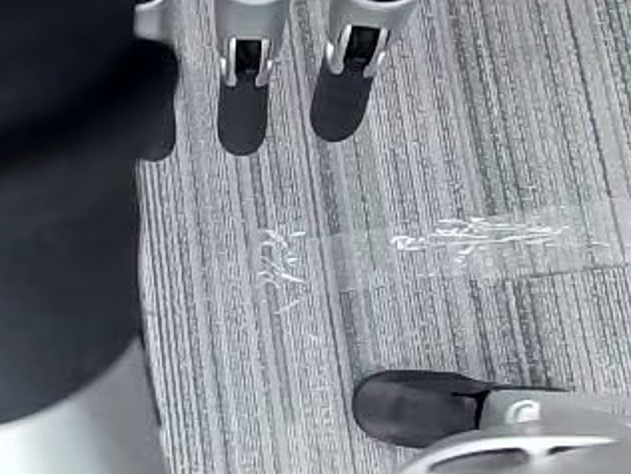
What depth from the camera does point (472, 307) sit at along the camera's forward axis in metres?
0.589

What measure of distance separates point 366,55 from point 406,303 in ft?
1.454

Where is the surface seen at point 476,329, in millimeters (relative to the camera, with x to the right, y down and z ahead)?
(138, 82, 586)

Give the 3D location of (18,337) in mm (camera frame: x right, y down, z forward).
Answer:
(-26, 9, 50)

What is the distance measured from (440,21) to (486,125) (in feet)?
0.362

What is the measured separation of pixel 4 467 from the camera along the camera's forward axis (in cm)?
5.3

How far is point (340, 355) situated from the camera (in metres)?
0.589

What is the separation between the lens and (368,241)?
602 mm

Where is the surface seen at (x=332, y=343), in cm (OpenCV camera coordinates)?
(1.4, 10.0, 59.1)

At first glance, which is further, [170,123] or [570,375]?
[570,375]

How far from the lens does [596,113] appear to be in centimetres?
60.6

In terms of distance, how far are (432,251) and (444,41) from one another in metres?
0.200

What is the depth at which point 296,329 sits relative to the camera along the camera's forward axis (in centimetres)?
59.5

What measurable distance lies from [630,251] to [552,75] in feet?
0.551

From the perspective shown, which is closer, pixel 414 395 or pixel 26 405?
pixel 26 405

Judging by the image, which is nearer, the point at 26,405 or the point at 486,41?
the point at 26,405

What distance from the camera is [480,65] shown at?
61.9 cm

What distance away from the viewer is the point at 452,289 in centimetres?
59.2

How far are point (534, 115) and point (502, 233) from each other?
110 millimetres

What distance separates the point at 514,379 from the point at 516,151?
7.98 inches

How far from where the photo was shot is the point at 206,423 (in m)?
0.587
